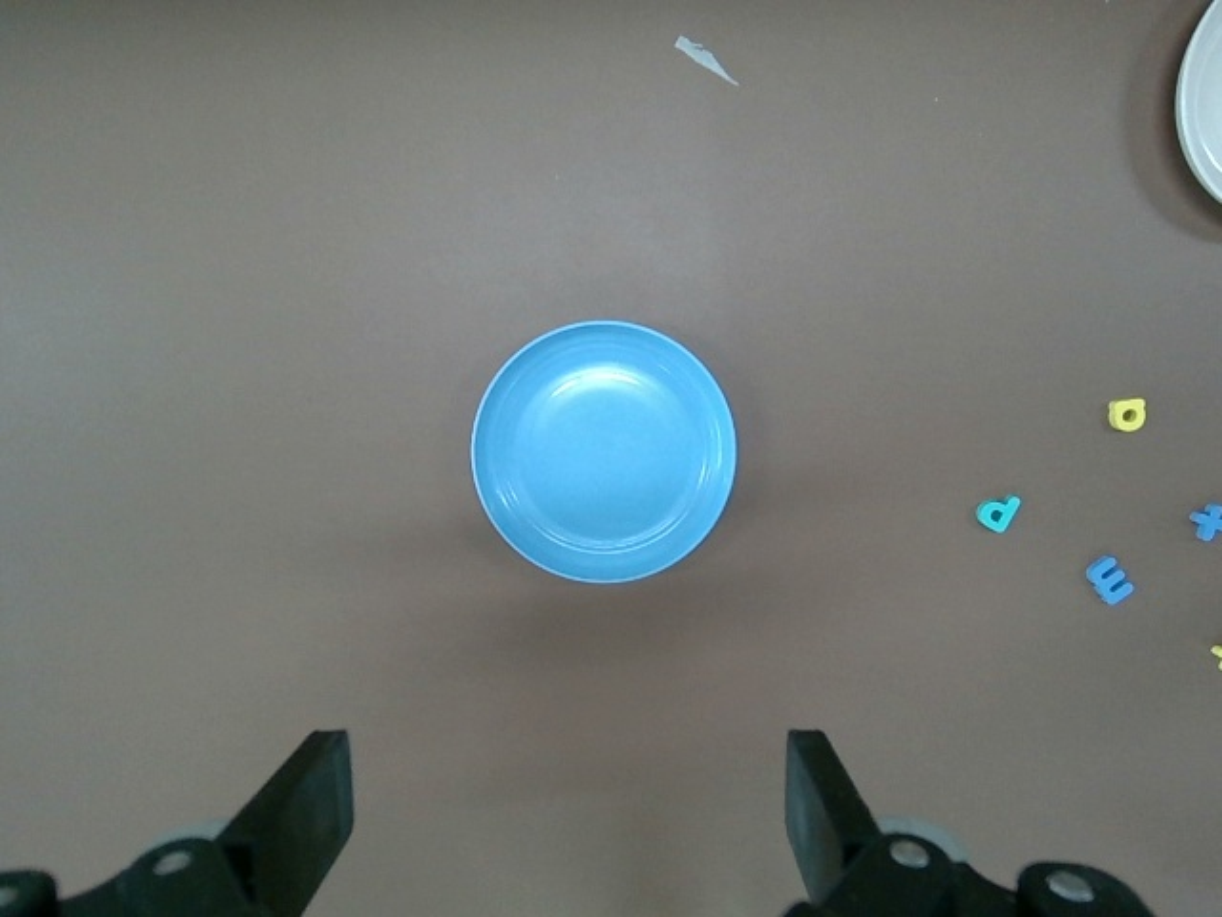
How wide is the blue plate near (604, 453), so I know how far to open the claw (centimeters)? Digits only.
19.6

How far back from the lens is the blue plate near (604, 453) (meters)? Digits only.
0.569

